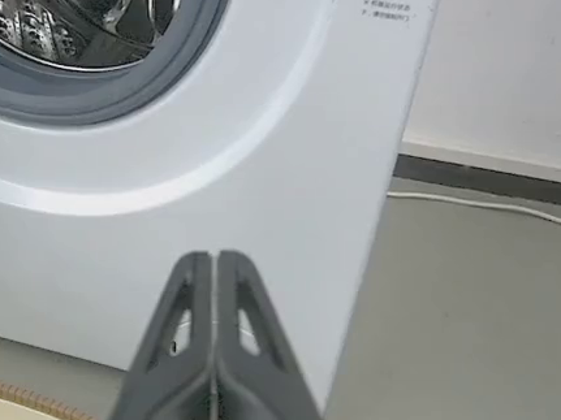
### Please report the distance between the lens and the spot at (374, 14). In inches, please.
16.0 inches

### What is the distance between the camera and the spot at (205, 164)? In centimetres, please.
51.1 centimetres

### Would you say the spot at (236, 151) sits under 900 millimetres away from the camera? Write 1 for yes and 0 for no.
1

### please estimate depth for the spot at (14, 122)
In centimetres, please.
52.9 centimetres

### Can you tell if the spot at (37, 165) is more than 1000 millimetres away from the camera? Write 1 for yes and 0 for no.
0

